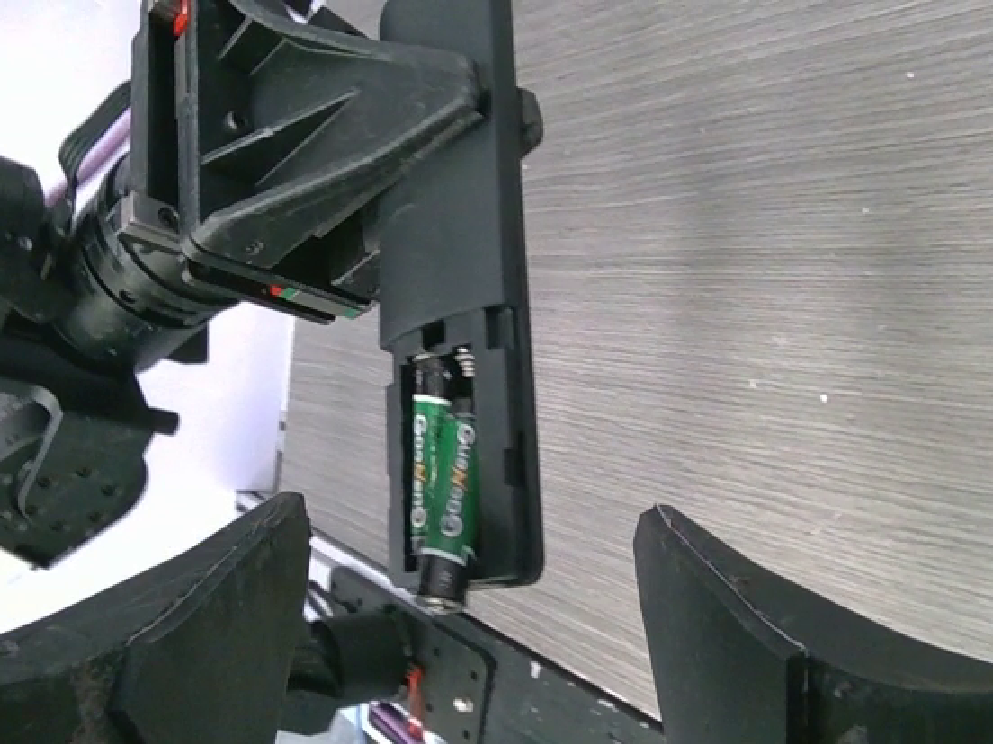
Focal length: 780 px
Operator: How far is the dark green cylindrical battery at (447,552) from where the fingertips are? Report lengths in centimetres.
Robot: Approximately 0.8 centimetres.
